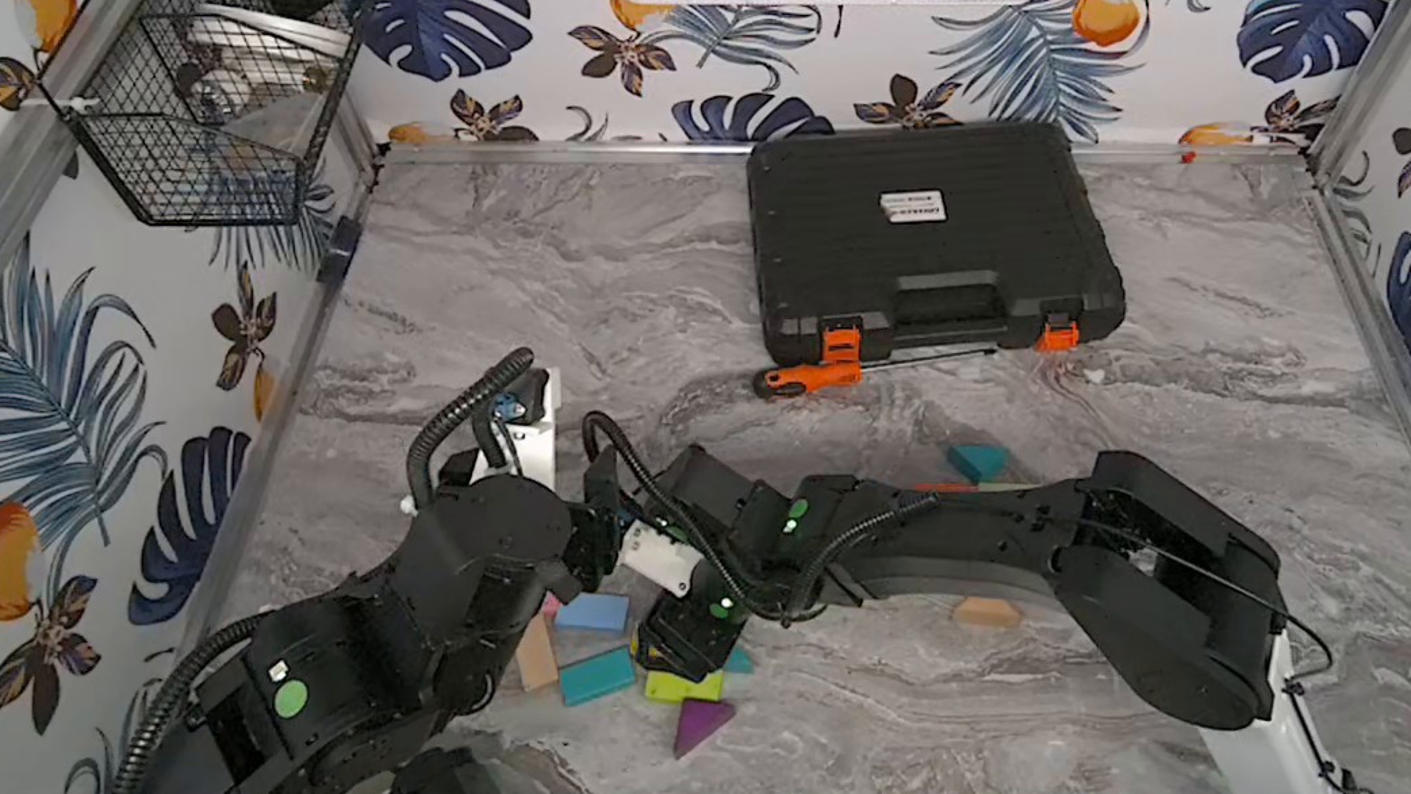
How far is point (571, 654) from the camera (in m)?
0.866
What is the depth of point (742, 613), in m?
0.755
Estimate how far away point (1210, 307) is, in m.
1.100
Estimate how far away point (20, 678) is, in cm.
72.1
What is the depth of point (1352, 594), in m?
0.899
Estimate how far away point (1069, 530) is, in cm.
53.0
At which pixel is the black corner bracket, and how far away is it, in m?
(349, 229), 1.163 m
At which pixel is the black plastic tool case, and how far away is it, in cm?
(878, 237), 108.5 cm
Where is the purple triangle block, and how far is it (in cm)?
(698, 720), 81.6 cm
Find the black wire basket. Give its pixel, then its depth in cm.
(198, 81), 84.9 cm
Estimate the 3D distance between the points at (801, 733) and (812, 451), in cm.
25.8
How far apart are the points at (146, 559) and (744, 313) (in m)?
0.586
